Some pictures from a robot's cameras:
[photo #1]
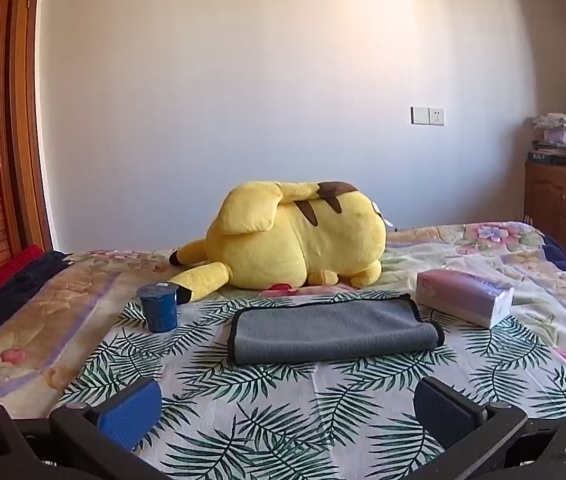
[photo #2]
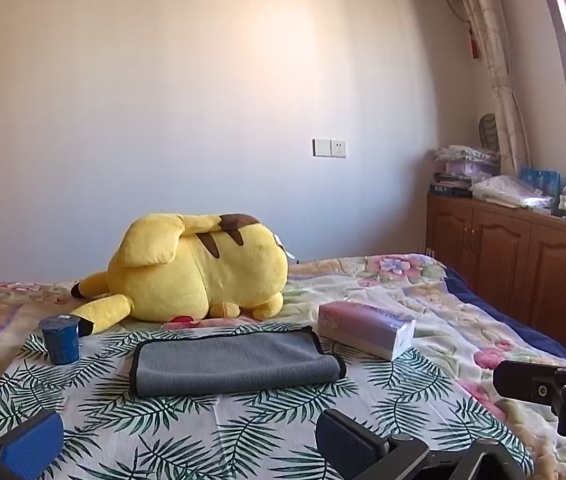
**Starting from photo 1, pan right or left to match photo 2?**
right

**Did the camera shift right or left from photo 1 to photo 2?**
right

